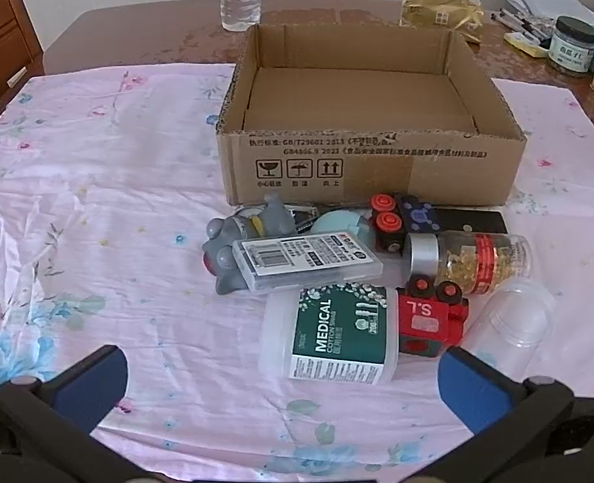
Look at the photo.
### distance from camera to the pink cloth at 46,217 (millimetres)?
about 390 millimetres

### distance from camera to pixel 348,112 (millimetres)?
about 492 millimetres

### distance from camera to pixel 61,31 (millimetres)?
about 1387 millimetres

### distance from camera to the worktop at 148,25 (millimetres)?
about 705 millimetres

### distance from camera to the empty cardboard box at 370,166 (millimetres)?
about 373 millimetres

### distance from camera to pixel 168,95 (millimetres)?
about 533 millimetres

